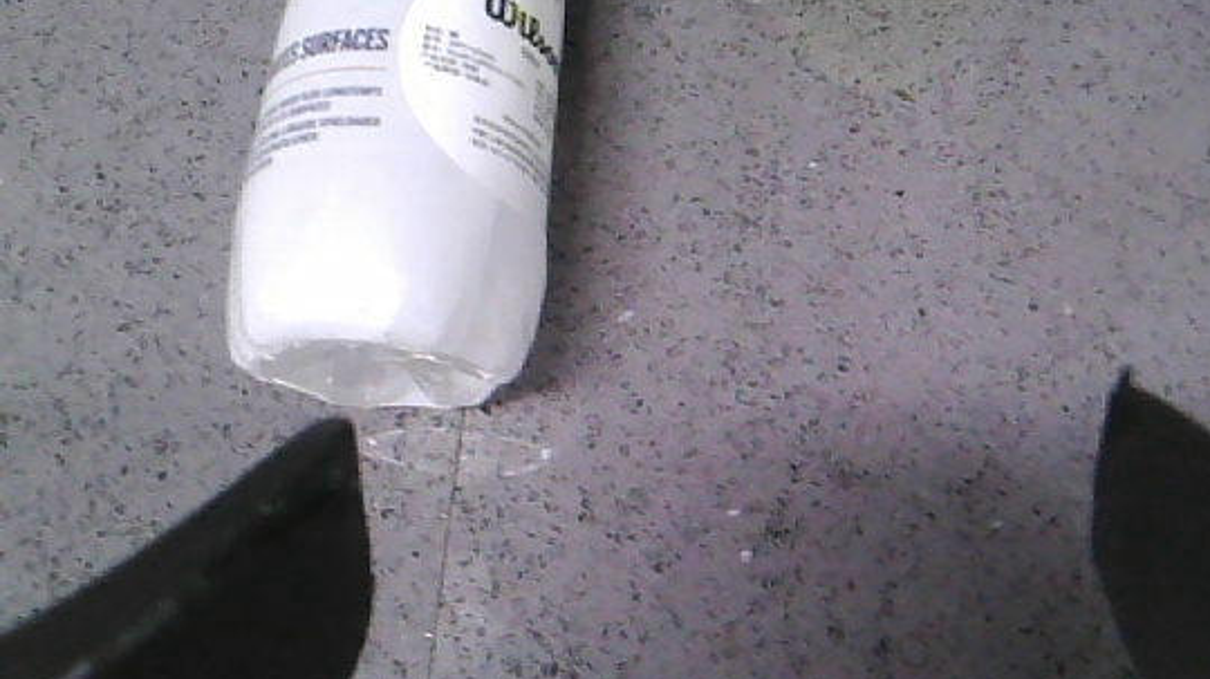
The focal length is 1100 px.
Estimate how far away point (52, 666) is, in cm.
7.2
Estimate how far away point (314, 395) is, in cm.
28.0
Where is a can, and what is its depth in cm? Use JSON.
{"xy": [391, 225], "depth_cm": 24.5}
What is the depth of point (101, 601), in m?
0.080
